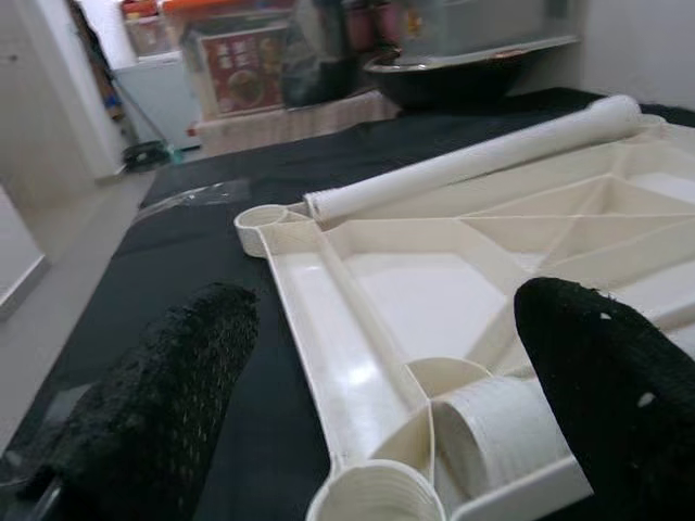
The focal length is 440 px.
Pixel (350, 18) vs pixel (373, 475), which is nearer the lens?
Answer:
Should be pixel (373, 475).
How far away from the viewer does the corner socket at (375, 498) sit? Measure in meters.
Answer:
Estimated at 0.178 m.
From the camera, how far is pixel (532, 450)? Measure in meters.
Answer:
I'd estimate 0.186 m.
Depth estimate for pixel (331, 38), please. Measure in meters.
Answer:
It's 1.092 m away.
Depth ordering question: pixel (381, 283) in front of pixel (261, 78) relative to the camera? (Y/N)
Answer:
Y.
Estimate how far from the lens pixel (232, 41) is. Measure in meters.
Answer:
It's about 1.023 m away.
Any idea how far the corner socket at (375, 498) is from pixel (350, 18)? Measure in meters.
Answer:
roughly 1.164 m
